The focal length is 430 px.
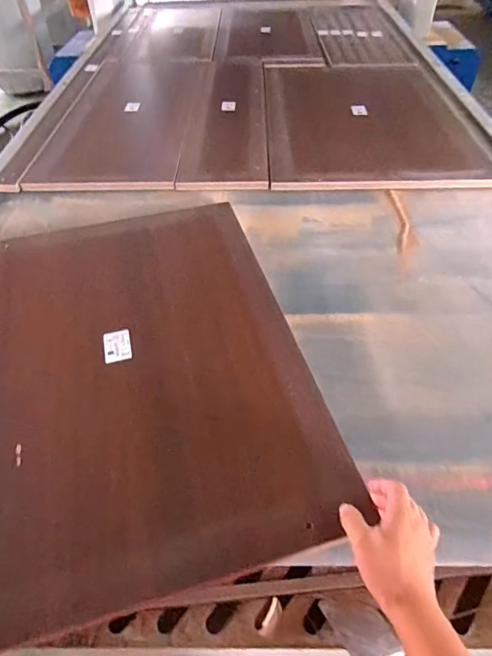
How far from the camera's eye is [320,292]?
2.583 ft

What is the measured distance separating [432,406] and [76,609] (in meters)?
0.516

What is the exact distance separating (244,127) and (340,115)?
0.319 meters

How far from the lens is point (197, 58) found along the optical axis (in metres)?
1.708

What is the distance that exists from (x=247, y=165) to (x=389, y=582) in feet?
3.135

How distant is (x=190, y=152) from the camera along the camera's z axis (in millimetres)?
1142

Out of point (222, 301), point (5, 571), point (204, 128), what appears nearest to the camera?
point (5, 571)

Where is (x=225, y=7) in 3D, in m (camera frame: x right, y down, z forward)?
(-0.108, -1.683, 2.250)

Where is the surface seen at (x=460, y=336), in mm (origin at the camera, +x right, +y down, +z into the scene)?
(357, 14, 714)

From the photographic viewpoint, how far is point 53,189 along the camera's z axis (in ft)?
3.449

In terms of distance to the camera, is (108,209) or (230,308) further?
(108,209)

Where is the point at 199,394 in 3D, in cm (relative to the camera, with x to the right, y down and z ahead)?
(-6.8, 9.8, 63.3)

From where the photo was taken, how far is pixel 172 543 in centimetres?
50.0

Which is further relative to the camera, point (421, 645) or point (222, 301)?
point (222, 301)

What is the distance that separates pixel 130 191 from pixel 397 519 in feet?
2.951

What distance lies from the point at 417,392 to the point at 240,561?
0.348m

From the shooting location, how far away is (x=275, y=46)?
1808 millimetres

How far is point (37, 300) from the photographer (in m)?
0.771

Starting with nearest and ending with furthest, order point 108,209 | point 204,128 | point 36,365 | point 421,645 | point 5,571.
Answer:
point 421,645
point 5,571
point 36,365
point 108,209
point 204,128

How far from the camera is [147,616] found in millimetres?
585

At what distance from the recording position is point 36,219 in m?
0.956

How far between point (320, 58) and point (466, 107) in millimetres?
658

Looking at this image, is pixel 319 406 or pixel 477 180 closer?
pixel 319 406
